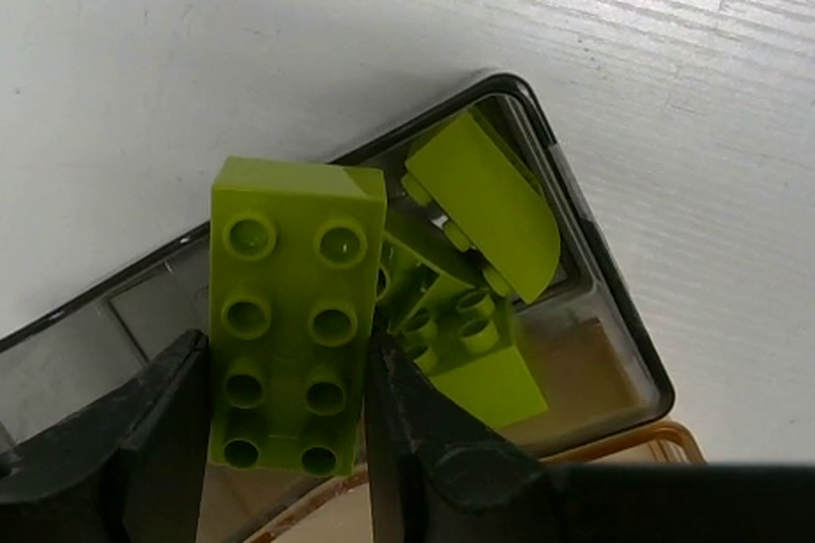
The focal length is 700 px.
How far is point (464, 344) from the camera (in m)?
0.165
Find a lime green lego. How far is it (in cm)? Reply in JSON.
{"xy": [297, 227], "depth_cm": 12.1}
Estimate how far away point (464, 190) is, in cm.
16.7
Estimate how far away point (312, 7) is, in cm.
19.2
